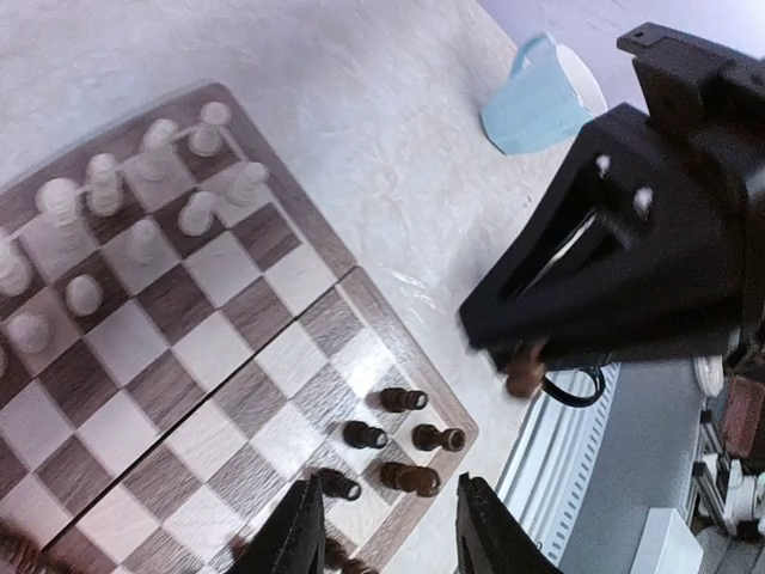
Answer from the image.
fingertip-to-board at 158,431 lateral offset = 4in to the left
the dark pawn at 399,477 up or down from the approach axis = down
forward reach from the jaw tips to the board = 2in
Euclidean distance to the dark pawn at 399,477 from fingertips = 5in
